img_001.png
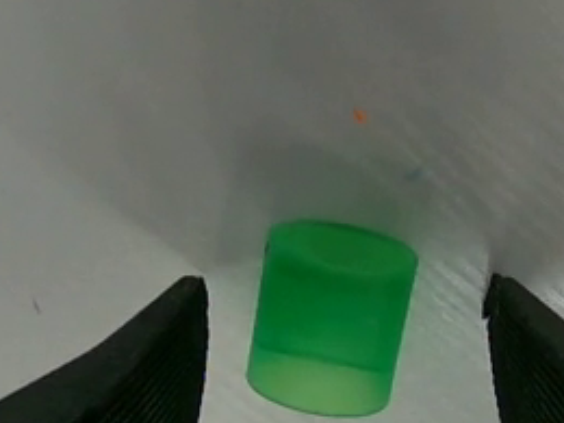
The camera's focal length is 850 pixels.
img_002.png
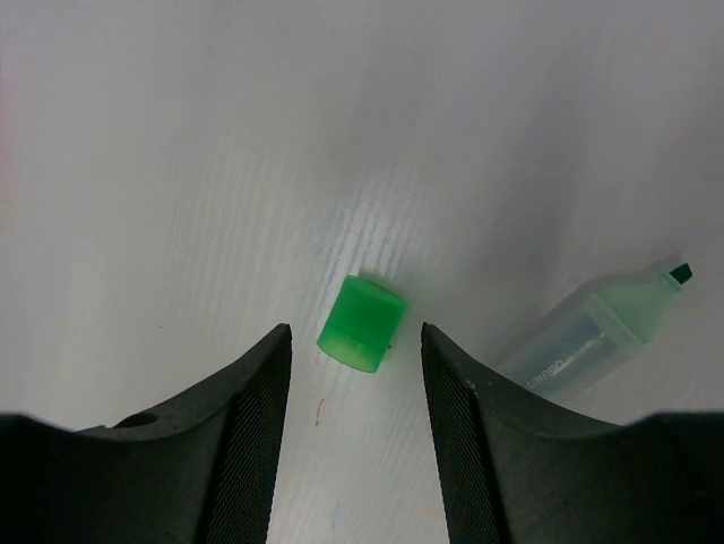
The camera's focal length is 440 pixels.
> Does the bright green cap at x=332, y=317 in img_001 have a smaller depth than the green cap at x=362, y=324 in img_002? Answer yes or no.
yes
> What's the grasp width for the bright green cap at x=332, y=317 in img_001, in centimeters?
2.6
